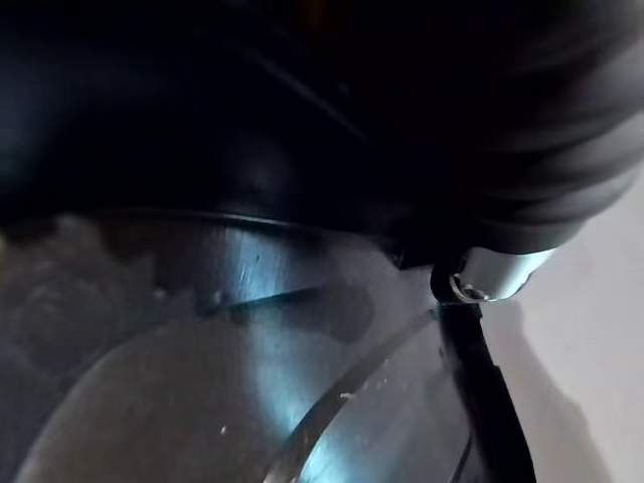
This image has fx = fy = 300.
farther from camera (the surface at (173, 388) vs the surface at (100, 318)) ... The surface at (173, 388)
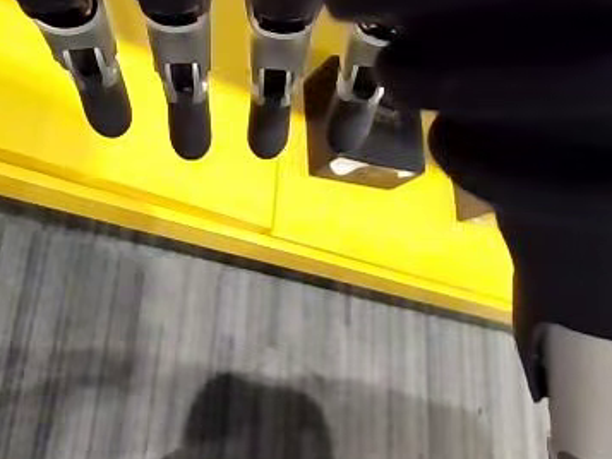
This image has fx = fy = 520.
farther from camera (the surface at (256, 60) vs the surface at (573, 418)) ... The surface at (256, 60)
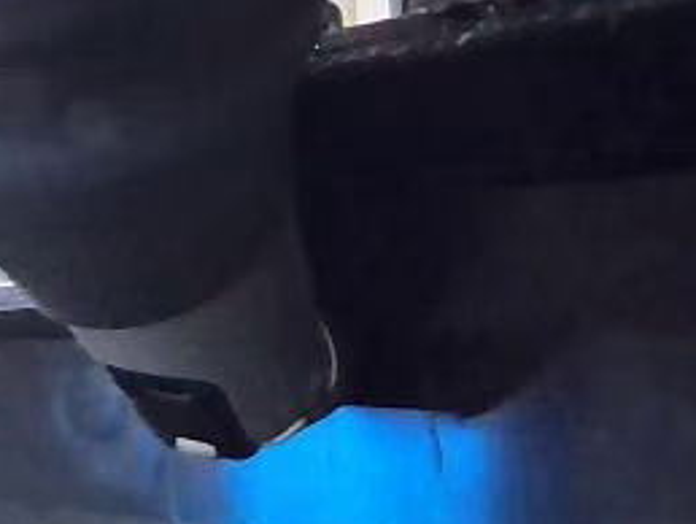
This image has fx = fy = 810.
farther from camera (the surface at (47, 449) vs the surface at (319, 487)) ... The surface at (47, 449)
